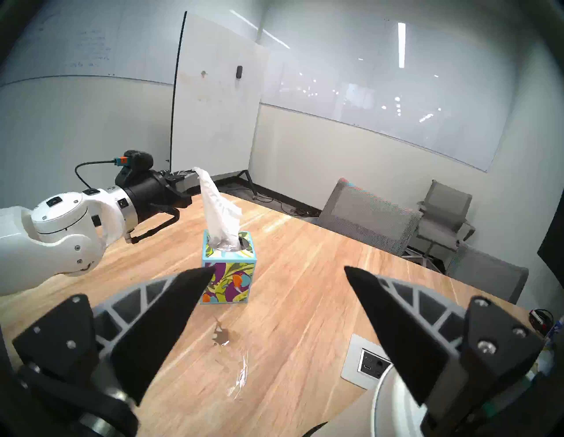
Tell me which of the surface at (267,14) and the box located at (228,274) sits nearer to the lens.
The box located at (228,274).

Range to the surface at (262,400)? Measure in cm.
31.2 cm.

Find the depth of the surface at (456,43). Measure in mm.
1552 mm.

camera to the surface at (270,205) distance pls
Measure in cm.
277.0 cm.

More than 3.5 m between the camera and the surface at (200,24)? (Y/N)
N.

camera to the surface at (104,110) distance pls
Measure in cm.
141.5 cm.

